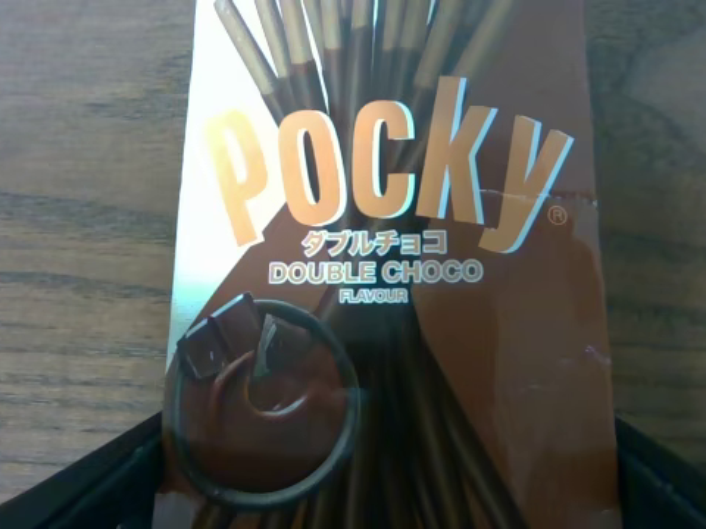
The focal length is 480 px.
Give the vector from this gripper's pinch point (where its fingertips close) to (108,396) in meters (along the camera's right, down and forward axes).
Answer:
(-0.060, -0.004, 0.015)

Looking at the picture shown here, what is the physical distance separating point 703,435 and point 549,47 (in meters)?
0.082

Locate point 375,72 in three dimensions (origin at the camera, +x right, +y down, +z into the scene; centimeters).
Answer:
(0.4, -3.3, 8.1)

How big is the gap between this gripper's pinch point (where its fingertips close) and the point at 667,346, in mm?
64

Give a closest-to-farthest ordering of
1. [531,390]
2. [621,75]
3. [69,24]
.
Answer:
1. [531,390]
2. [621,75]
3. [69,24]

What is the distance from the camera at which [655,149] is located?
105 mm

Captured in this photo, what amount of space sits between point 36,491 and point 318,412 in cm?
3.8

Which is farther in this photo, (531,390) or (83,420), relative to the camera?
(83,420)

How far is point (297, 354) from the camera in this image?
2.96 inches

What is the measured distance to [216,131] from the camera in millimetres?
84

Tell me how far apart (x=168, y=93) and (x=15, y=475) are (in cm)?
9.5

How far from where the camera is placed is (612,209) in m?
0.104

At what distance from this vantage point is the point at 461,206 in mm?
76

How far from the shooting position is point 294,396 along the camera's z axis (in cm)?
7.4

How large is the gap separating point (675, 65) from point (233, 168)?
4.14 inches

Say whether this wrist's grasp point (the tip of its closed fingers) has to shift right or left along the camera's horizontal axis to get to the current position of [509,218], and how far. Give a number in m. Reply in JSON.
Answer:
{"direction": "right", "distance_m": 0.020}

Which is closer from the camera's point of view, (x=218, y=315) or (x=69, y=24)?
(x=218, y=315)

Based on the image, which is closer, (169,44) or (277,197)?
(277,197)

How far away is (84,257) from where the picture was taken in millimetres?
117

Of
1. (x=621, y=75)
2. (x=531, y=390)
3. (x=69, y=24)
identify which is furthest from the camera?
(x=69, y=24)

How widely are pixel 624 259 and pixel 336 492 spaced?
7.8 cm

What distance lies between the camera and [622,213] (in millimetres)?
103

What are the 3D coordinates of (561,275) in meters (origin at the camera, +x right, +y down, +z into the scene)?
(0.033, 0.002, 0.074)

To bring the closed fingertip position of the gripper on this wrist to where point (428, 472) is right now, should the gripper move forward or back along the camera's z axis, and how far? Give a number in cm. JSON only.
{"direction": "back", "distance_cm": 2.5}

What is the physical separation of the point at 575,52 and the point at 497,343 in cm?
5.1

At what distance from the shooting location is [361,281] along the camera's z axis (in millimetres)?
76

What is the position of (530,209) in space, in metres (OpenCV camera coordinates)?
(0.029, -0.009, 0.076)
